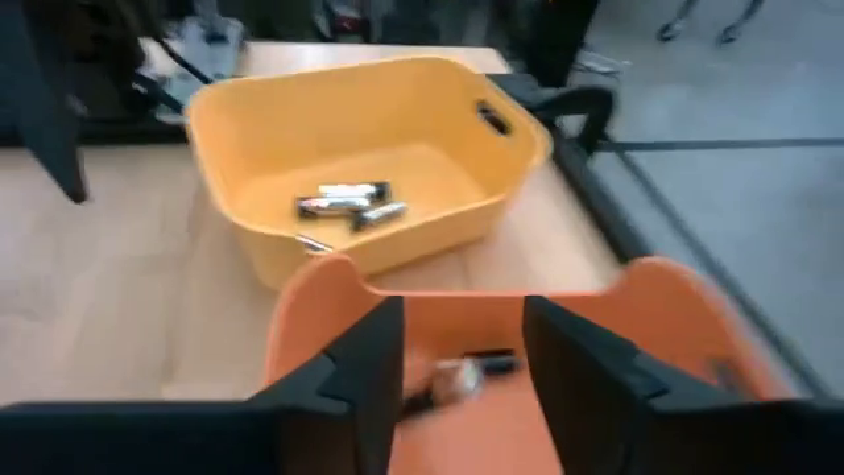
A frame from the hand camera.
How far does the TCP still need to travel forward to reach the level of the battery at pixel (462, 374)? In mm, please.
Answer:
About 90 mm, forward only.
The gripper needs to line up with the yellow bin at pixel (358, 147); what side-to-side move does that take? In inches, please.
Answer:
Approximately 2.6 in left.
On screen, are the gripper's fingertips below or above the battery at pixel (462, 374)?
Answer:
The gripper's fingertips appear above the battery at pixel (462, 374) in the shot.
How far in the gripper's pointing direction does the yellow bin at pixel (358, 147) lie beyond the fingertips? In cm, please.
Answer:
Estimated 26.1 cm.
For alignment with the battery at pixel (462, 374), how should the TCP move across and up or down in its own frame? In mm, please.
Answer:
Move 9 mm right and 89 mm down.
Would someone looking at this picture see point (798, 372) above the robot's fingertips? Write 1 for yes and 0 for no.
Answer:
0.
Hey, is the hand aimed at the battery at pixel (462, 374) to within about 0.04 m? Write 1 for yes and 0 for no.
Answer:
0
